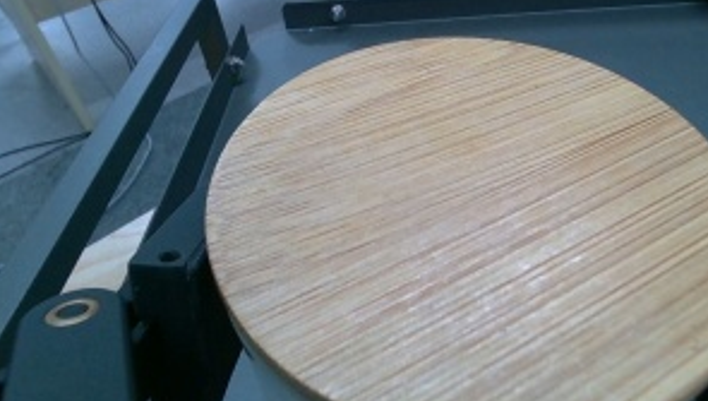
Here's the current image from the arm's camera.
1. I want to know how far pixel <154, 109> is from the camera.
19.7 centimetres
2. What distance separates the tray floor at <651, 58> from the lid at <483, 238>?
24.9 centimetres
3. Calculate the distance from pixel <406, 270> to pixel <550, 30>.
26.8 centimetres
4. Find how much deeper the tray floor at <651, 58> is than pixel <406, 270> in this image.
19.3 centimetres
